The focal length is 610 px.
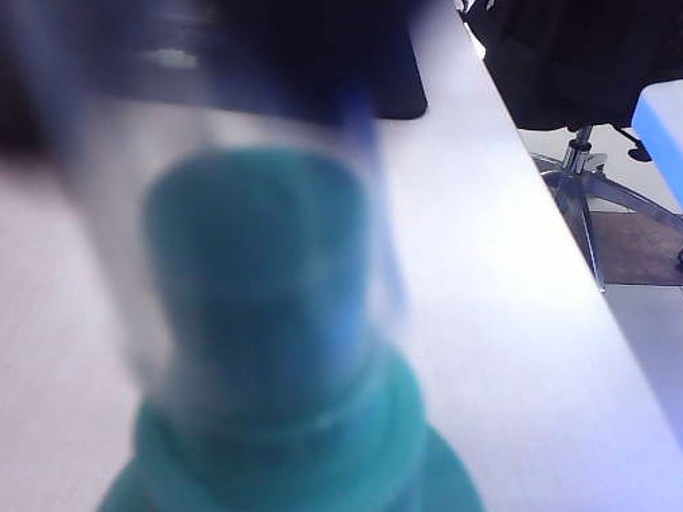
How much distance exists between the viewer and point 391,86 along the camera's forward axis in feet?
1.063

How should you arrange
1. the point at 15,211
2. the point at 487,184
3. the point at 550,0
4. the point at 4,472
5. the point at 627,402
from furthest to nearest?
the point at 550,0, the point at 487,184, the point at 15,211, the point at 627,402, the point at 4,472

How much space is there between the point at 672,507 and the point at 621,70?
101.7cm

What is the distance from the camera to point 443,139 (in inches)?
11.34

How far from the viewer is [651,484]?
15.2 cm

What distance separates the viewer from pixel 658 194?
1.507 m

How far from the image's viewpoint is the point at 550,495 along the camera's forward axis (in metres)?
0.148

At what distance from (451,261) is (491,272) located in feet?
0.048

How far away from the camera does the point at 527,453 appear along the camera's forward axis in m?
0.157

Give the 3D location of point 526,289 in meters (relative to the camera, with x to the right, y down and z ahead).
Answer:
(0.064, 0.012, 0.207)

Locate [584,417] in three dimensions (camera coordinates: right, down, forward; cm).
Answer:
(6.7, 4.5, 16.7)

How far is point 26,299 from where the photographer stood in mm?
192

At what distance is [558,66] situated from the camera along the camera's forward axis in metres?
1.058

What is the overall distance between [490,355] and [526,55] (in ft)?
3.355

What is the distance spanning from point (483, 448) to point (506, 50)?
43.28 inches

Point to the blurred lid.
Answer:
[109, 234]

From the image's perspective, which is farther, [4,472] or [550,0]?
[550,0]

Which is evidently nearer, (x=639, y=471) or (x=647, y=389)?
(x=639, y=471)
